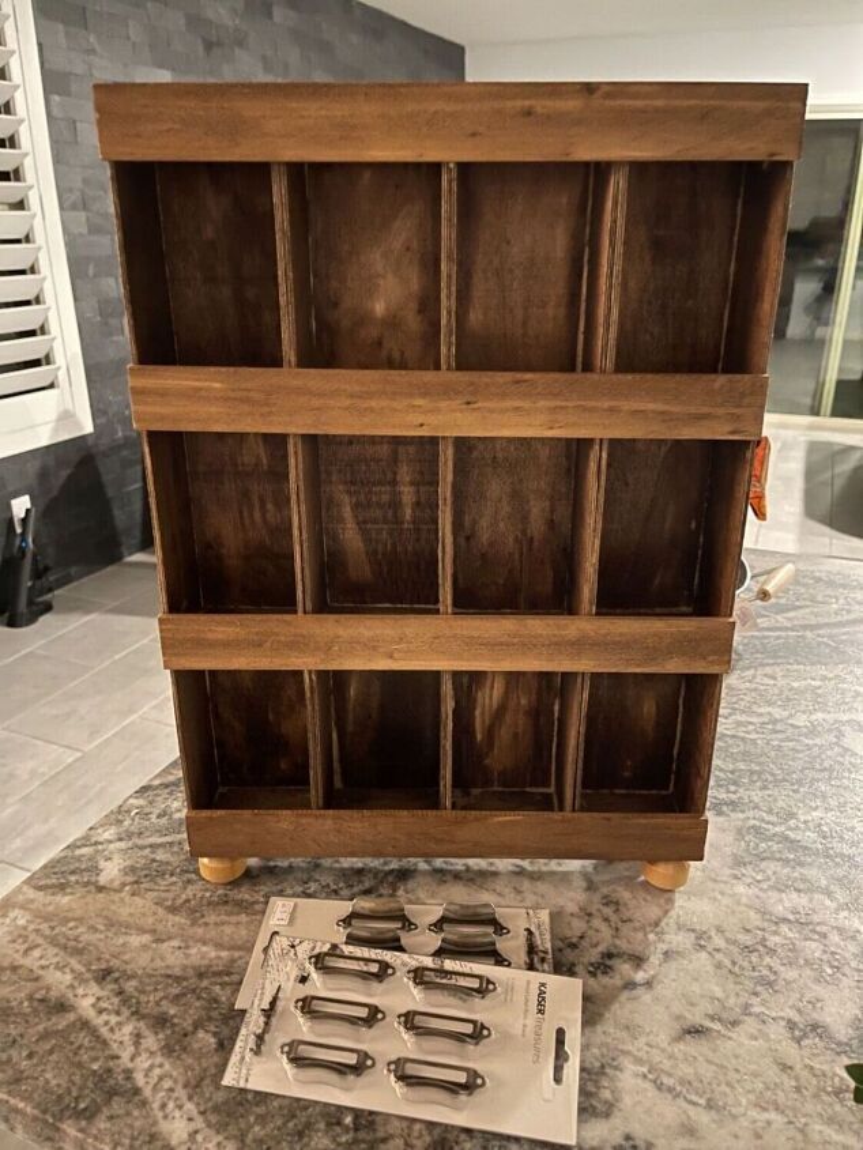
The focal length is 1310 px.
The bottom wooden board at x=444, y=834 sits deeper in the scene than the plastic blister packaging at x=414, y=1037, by 13.4 centimeters.
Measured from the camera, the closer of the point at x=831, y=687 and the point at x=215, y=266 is the point at x=215, y=266.
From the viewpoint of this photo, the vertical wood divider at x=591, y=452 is 72.3 centimeters away.
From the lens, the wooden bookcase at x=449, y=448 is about 72.8 centimeters away.
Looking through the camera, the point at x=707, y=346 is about 73.5 centimeters away.
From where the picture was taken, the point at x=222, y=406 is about 70.9 centimeters away.
